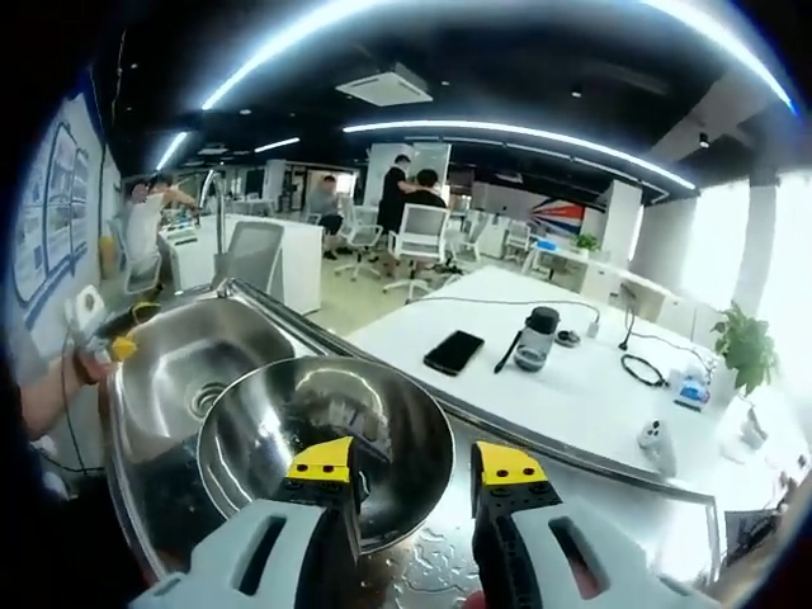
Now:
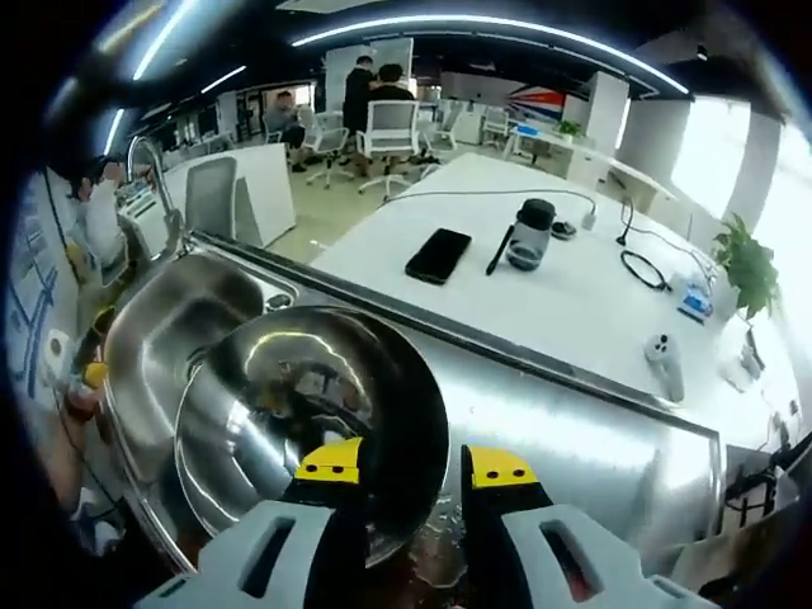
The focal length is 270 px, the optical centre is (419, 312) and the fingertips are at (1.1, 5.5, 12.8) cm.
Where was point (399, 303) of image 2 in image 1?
[418, 380]
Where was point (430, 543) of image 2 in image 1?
[418, 577]
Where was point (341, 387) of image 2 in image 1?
[368, 424]
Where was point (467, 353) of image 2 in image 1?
[473, 428]
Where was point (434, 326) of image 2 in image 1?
[448, 404]
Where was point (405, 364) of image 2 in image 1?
[425, 410]
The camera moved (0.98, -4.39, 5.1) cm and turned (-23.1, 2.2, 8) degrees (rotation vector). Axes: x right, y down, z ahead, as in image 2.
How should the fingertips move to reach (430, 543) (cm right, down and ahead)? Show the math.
Same point in image 1: (418, 577)
Lens distortion: too large to triangulate
Estimated depth ≈ 15.7 cm
Right of the camera ≈ 0.9 cm
Down from the camera ≈ 18.7 cm
Offset = (right, down, depth) - fingertips = (0.9, 18.7, 15.7) - (1.1, 5.5, 12.8) = (-0.2, 13.2, 2.9) cm
Between the fingers? no
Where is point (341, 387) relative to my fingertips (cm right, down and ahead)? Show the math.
Same point in image 1: (368, 424)
Lens distortion: too large to triangulate
Estimated depth ≈ 19.0 cm
Right of the camera ≈ -5.8 cm
Down from the camera ≈ 5.6 cm
Offset = (right, down, depth) - fingertips = (-5.8, 5.6, 19.0) - (1.1, 5.5, 12.8) = (-6.9, 0.1, 6.2) cm
Between the fingers? no
